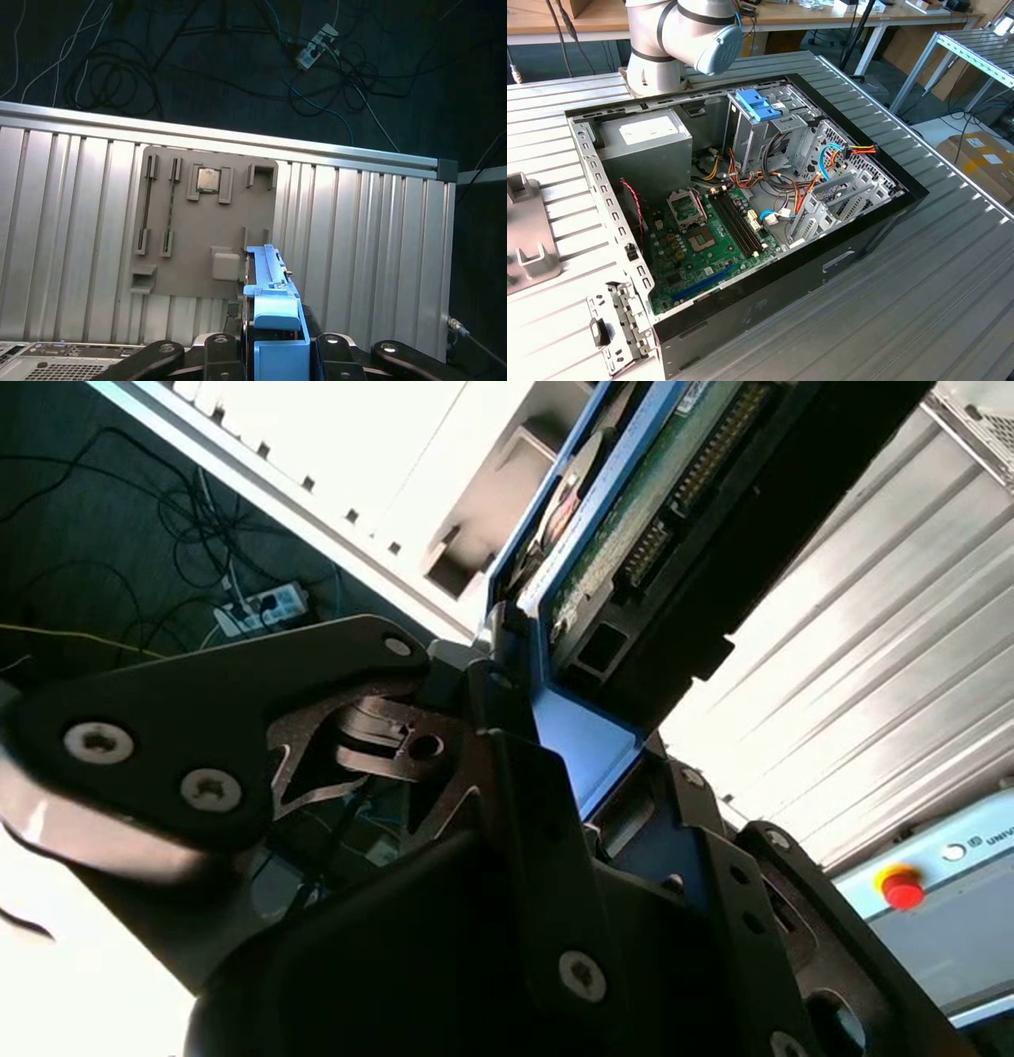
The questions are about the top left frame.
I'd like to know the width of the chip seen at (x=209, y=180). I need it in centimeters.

Somewhere near 3 cm.

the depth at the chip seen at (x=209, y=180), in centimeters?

Looks like 47 cm.

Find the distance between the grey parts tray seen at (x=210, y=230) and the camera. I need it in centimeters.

Maybe 47 cm.

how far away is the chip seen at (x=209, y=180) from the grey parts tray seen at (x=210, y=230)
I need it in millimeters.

Best guess: 75 mm.

